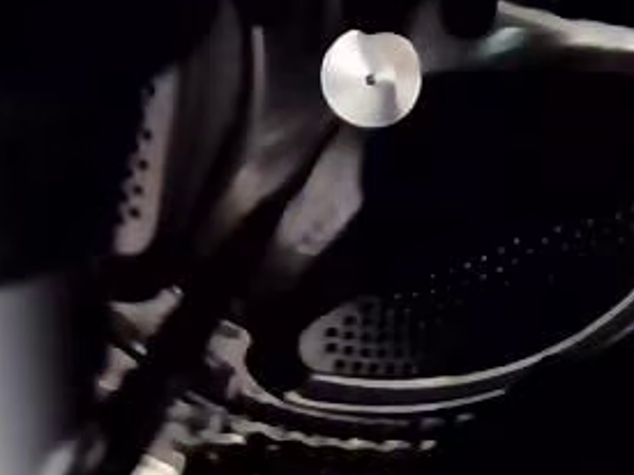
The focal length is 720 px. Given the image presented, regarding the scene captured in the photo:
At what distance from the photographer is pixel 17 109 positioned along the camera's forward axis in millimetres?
76

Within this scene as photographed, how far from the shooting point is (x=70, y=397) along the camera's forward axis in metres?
0.102

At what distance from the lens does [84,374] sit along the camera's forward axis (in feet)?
0.332

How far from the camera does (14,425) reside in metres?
0.100

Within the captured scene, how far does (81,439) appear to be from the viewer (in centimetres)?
10.6

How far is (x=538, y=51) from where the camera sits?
265mm
